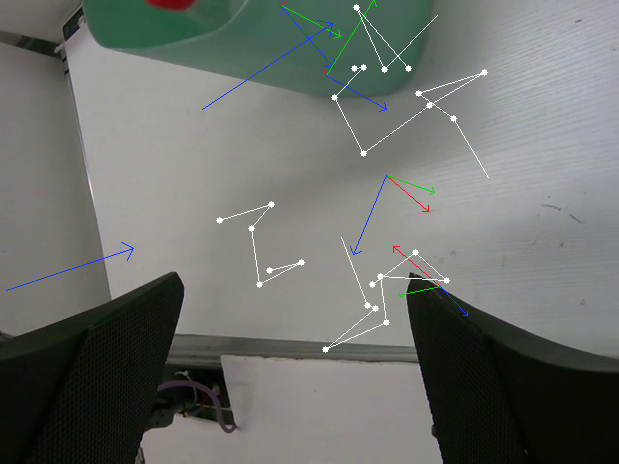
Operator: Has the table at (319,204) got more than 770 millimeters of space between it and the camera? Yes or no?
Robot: no
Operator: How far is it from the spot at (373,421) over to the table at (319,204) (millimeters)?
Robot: 291 millimeters
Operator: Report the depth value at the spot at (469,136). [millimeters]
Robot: 383 millimeters
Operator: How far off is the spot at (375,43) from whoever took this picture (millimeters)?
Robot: 325 millimeters
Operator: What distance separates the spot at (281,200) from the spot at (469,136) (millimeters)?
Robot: 261 millimeters
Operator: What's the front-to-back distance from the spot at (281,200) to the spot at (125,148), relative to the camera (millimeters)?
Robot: 217 millimeters
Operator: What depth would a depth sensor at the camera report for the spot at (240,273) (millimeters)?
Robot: 604 millimeters
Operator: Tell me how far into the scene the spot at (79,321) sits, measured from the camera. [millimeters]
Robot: 96 millimeters
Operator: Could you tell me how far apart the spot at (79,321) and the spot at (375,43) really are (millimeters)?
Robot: 319 millimeters
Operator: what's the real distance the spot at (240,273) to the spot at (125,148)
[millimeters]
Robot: 382 millimeters
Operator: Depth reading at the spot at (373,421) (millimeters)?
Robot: 488 millimeters
